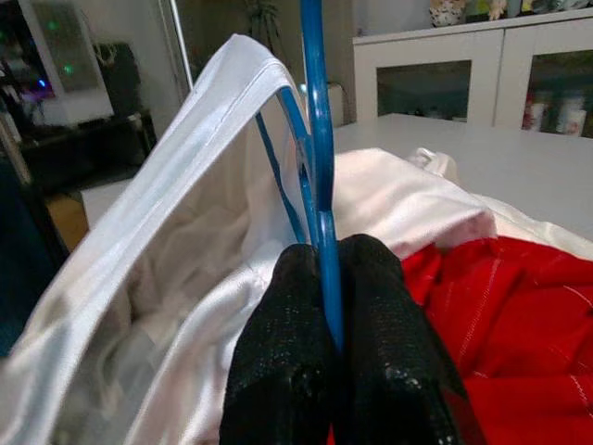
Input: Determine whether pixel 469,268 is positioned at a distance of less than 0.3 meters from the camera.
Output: Yes.
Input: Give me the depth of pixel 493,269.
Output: 17.9 centimeters.
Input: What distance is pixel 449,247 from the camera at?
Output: 22.1 centimeters.
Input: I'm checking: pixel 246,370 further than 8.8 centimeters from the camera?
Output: No.
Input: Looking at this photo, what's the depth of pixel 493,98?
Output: 90.6 centimeters.
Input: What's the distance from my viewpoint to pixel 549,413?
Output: 12.0 centimeters.
